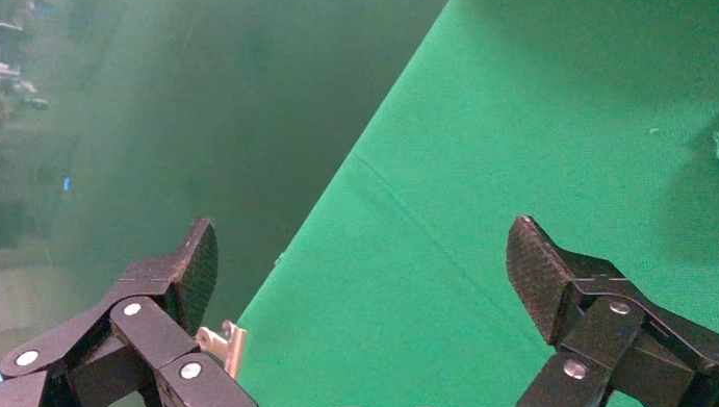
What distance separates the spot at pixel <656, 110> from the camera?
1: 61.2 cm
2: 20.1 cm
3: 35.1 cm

2

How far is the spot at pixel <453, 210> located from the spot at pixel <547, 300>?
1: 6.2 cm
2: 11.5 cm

2

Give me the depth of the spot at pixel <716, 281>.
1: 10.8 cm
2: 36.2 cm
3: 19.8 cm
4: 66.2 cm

3

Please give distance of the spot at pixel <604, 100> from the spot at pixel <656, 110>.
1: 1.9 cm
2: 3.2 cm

1

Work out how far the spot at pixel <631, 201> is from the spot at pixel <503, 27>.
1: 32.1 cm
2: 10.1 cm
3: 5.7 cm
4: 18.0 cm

2

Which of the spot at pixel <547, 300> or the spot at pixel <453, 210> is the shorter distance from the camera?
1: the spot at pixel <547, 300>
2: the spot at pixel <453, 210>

1

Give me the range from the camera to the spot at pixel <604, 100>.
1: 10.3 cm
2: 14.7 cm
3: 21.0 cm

3

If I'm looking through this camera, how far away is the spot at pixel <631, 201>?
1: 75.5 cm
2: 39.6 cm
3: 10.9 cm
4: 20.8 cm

4

